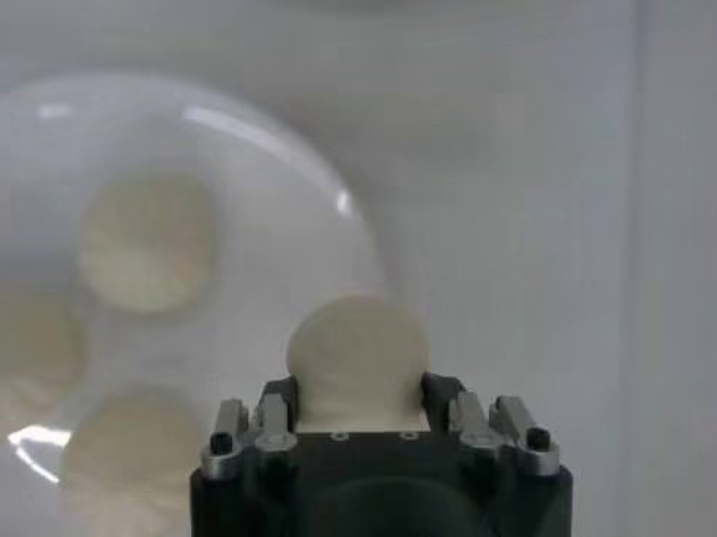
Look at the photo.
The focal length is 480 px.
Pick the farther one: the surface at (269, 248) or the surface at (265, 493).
surface at (269, 248)
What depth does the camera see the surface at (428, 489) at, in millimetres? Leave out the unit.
135
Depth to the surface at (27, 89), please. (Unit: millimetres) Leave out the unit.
269
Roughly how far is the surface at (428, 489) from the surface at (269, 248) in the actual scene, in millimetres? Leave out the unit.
211
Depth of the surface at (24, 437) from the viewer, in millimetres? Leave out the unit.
268
